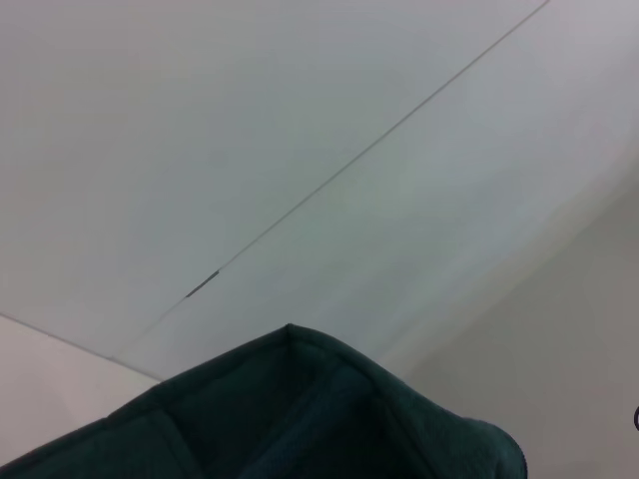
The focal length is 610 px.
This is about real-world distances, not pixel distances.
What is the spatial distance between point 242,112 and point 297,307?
401mm

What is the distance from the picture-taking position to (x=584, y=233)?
1.710 meters

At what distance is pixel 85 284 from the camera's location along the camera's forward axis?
529 mm

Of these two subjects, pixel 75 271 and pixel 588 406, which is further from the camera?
pixel 588 406

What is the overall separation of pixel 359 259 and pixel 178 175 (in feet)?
1.344

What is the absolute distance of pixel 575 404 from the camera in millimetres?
1549

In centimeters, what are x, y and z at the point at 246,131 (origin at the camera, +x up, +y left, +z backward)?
(9.5, 5.7, -51.7)

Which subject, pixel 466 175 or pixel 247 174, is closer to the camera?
pixel 247 174

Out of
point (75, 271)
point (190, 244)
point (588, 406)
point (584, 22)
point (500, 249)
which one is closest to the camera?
point (75, 271)

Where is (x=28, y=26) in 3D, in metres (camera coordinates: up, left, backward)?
(0.121, 0.159, -0.344)

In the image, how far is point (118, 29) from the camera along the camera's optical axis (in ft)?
1.245

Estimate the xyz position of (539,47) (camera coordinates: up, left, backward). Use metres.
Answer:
(0.238, -0.275, -0.747)

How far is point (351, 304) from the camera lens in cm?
97.2

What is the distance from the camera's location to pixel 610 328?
1603mm

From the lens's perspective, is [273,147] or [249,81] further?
[273,147]

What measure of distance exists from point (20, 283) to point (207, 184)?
0.553ft

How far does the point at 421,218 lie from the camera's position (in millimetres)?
895

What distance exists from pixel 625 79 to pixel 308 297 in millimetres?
663

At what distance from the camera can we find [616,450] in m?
1.495

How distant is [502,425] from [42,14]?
4.898ft

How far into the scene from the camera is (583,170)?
4.119ft

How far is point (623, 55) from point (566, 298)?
85.7 centimetres

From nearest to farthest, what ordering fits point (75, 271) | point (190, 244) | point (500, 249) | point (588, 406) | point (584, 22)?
point (75, 271) → point (190, 244) → point (584, 22) → point (500, 249) → point (588, 406)
